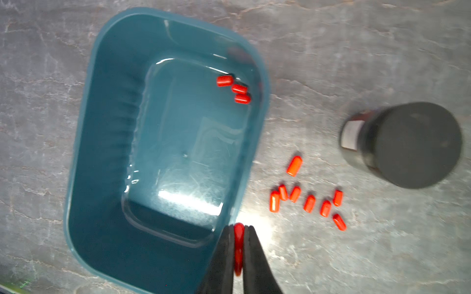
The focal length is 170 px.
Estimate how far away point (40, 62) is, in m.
0.22
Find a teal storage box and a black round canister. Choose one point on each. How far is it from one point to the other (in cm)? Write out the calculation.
Teal storage box: pixel (167, 138), depth ≈ 21.4 cm
Black round canister: pixel (401, 142), depth ≈ 13.8 cm
Gap in the image plane ≈ 22.7 cm
Depth gap = 21.4 - 13.8 = 7.6 cm
Distance = √(gap in the image plane² + depth gap²) = √(22.7² + 7.6²) = 23.9 cm
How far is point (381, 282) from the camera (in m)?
0.21
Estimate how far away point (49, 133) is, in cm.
22.9
